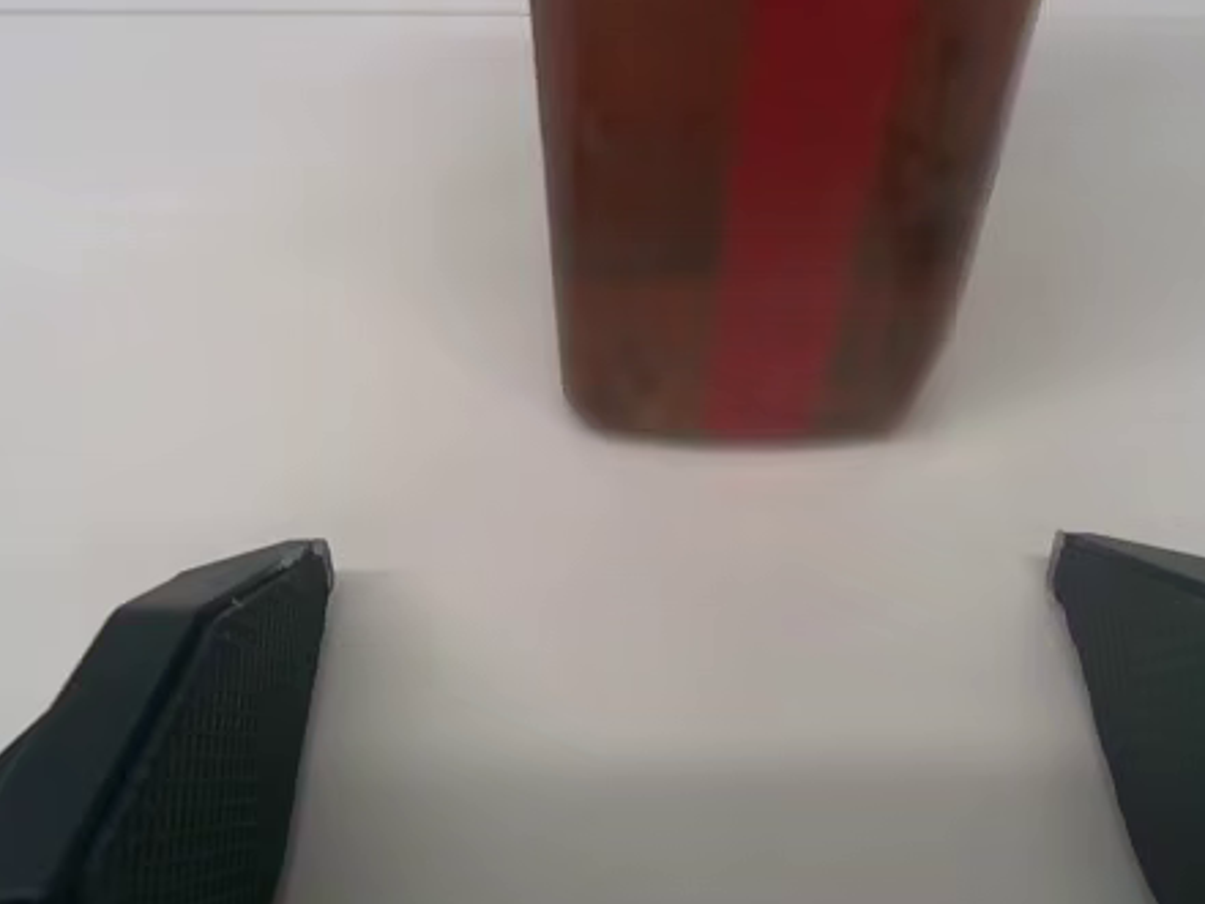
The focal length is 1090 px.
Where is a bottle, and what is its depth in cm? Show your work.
Pixel: (796, 121)
Edges: (542, 129), (1004, 129)
Apparent size = 1004 - 542 = 462 px
Physical size ≈ 4.0 cm
Depth = focal length × physical size / apparent size = 1090 × 4.0 / 462 = 9.4 cm
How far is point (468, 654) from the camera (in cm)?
10.5
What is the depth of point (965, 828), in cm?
9.4
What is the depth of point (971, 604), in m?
0.108
